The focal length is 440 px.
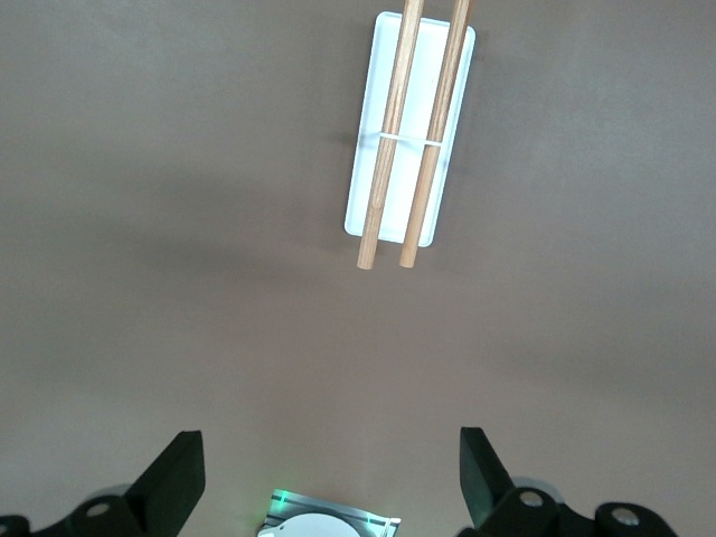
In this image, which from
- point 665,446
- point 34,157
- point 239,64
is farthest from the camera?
point 665,446

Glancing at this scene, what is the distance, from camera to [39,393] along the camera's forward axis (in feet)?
2.00

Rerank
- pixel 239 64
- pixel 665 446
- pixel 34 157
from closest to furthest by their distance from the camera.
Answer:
pixel 239 64
pixel 34 157
pixel 665 446

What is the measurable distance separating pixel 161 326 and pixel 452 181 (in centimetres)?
41.5

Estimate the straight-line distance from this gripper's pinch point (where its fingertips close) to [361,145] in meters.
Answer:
0.39

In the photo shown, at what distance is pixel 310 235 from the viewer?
52.8 centimetres

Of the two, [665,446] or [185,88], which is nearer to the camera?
[185,88]

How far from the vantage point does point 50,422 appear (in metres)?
0.62

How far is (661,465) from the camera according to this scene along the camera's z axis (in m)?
0.59

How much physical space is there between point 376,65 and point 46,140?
39.7 centimetres

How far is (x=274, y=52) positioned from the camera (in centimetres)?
47.1

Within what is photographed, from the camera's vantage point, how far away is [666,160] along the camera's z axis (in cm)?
48.2

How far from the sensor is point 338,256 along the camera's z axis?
0.53m

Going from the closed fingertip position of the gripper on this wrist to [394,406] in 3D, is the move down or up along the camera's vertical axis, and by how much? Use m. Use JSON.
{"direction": "down", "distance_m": 0.119}

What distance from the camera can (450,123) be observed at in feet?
1.57

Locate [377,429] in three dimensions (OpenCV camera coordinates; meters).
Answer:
(0.022, 0.216, 0.602)

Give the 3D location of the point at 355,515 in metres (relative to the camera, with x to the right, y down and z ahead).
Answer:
(-0.009, 0.364, 0.648)

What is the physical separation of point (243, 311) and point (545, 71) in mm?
452

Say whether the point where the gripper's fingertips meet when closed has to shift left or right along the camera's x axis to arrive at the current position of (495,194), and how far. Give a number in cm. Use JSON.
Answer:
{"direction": "right", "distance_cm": 16.5}

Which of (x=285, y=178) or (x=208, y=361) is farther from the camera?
(x=208, y=361)

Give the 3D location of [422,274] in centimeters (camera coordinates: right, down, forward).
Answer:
(7.5, 0.2, 53.5)

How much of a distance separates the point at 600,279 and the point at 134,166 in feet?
1.89

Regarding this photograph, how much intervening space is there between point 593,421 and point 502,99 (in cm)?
43.5

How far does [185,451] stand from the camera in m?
0.14

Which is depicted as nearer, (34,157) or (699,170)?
(699,170)

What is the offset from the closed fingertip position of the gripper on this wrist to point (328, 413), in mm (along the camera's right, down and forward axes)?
(-35, 131, 434)

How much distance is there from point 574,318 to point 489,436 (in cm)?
20.0
